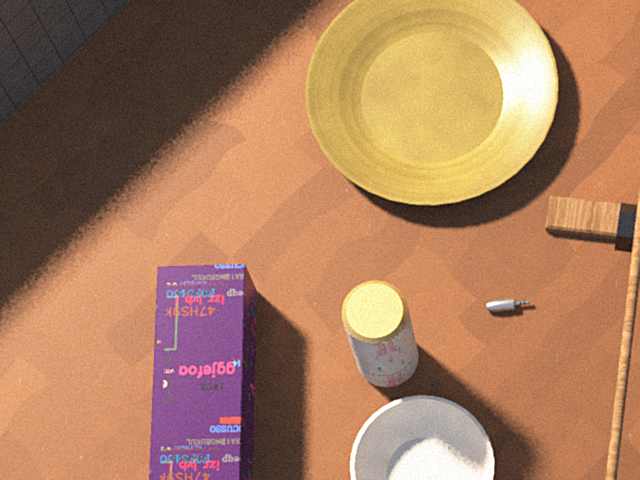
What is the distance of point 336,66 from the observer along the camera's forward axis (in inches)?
68.35

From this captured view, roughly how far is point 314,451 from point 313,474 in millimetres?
20

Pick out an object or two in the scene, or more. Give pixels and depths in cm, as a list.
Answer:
- plug [504, 304]: 164.6 cm
- can [380, 333]: 151.9 cm

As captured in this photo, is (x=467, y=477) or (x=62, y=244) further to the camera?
(x=62, y=244)

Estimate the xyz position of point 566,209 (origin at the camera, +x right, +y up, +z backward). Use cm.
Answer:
(21.3, 2.6, -166.7)

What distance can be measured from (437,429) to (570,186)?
249 millimetres

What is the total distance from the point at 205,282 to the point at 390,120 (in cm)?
23.8

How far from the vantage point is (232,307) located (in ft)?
5.276

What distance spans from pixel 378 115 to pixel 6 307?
373 millimetres

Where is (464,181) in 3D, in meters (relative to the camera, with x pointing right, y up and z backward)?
(0.126, 0.051, -1.683)

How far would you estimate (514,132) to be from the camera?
169.8 cm

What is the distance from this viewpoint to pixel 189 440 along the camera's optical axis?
1573 mm

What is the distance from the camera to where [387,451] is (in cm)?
161.6

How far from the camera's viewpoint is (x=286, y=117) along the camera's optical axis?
1.740 metres

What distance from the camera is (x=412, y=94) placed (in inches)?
68.10

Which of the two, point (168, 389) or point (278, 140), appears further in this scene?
point (278, 140)

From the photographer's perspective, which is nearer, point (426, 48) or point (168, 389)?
point (168, 389)

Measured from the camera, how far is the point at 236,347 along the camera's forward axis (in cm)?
159.6
